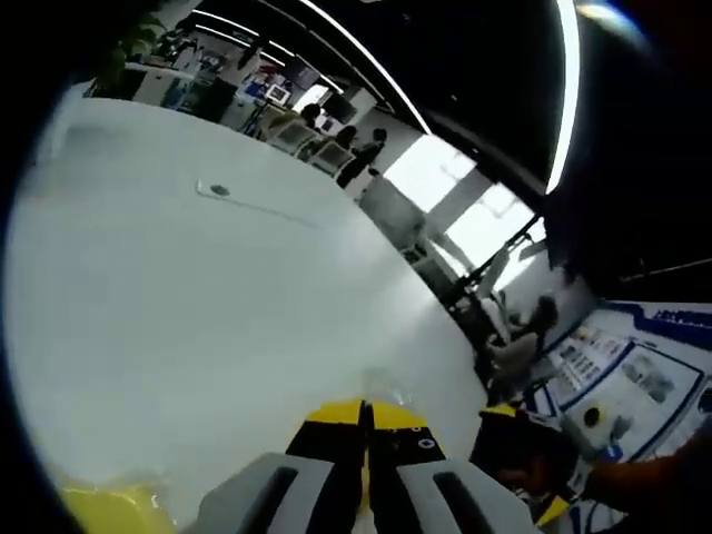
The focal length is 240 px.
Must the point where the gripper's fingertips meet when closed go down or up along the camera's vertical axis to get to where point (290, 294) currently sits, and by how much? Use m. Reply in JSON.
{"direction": "up", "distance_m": 0.045}

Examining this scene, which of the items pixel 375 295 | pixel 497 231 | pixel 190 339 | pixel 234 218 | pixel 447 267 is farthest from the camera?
pixel 497 231

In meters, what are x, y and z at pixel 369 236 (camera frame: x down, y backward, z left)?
(-0.180, -0.782, -0.006)

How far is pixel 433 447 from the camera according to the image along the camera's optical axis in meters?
0.064

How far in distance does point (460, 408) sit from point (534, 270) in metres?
4.388

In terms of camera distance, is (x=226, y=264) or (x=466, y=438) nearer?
(x=226, y=264)

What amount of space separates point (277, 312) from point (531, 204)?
16.859 ft

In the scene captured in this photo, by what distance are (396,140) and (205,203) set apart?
6.232m

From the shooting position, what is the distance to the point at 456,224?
460.7cm

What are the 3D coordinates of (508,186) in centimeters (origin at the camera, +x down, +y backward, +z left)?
(-217.7, -396.4, -295.7)

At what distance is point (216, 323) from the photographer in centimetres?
19.1

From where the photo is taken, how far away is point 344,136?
2481 millimetres

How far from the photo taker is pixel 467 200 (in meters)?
4.477

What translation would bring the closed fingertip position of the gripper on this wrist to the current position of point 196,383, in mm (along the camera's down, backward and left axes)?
(23, -15, 133)

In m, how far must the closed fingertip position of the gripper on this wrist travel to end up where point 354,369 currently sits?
0.170

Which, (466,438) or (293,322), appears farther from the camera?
(466,438)

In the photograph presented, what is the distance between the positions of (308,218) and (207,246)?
31.0cm

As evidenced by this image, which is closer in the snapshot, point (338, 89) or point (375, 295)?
point (375, 295)

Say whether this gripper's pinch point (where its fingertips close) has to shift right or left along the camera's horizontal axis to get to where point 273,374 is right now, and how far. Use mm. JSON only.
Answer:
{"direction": "left", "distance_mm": 88}

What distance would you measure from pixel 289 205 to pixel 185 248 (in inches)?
13.03

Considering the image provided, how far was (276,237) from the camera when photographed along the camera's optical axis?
1.221ft

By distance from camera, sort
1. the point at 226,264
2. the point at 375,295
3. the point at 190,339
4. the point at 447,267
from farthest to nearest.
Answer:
the point at 447,267 → the point at 375,295 → the point at 226,264 → the point at 190,339

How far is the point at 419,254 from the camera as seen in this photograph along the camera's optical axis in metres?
2.366

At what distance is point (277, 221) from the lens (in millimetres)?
410

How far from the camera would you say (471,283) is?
97.7 cm

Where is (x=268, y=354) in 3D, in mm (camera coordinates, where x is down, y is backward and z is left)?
(64, -214, 99)

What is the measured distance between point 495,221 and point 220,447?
513.6cm
